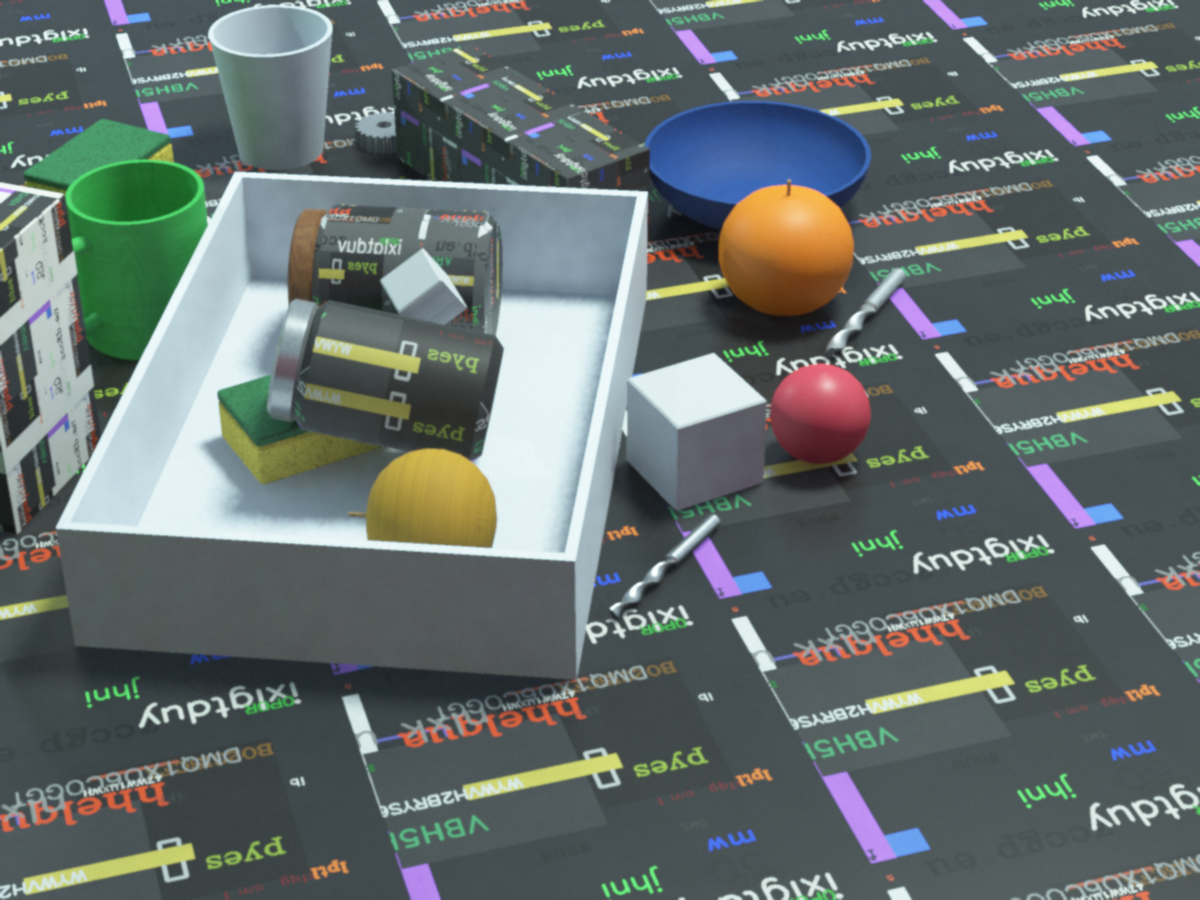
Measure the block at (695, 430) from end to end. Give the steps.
Physical size ~ 7.8 cm
Edges: (676, 364), (716, 497)
Apparent size = sqrt((716 - 676)**2 + (497 - 364)**2) = 139 px
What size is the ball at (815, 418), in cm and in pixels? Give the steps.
Physical size ~ 5.5 cm
Edges: (785, 449), (855, 379)
Apparent size = sqrt((855 - 785)**2 + (449 - 379)**2) = 99 px
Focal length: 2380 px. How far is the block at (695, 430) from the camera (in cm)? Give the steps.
Depth = focal length * physical size / apparent size = 2380 * 7.8 / 139 = 133.6 cm
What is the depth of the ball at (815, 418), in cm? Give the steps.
Depth = focal length * physical size / apparent size = 2380 * 5.5 / 99 = 132.2 cm
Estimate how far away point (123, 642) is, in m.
1.220
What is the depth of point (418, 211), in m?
1.423
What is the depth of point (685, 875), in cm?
108.6
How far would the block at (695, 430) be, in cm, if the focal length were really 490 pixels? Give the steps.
Depth = focal length * physical size / apparent size = 490 * 7.8 / 139 = 27.5 cm
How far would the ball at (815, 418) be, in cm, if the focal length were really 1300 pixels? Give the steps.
Depth = focal length * physical size / apparent size = 1300 * 5.5 / 99 = 72.2 cm
